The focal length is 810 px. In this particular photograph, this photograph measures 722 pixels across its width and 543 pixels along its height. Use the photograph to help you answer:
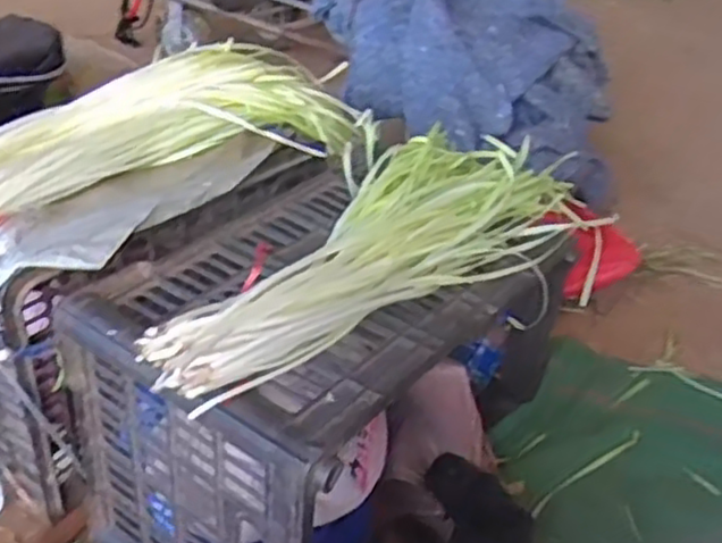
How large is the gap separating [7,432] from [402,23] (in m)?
0.864

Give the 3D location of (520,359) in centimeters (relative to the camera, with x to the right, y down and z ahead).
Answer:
(20.8, 11.6, 108.8)

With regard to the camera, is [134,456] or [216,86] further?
[216,86]

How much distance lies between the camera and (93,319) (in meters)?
0.669

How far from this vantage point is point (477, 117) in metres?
1.258

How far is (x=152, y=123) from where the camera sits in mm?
914

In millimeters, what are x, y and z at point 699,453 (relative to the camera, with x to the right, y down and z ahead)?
(398, 215, 993)

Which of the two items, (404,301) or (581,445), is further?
(581,445)

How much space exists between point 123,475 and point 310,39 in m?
1.041

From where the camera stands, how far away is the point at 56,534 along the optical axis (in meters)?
0.820

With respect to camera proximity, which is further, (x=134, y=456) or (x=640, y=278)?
(x=640, y=278)

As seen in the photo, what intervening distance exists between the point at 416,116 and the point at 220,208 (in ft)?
1.786

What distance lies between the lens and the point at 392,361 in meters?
0.676

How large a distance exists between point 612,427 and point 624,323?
0.231 meters

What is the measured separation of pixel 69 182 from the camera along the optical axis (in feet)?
2.724

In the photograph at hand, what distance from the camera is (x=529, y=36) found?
53.90 inches

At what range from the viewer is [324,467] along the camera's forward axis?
1.880 feet

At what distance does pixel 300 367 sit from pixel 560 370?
54.1cm

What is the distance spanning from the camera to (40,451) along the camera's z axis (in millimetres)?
806

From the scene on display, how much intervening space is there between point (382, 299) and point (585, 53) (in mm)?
950

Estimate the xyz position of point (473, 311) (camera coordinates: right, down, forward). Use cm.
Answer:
(10.5, 3.8, 77.2)

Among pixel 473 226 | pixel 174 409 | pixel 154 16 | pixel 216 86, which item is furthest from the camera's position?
pixel 154 16

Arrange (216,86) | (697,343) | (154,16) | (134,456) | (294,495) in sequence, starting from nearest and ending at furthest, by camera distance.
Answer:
(294,495), (134,456), (216,86), (697,343), (154,16)
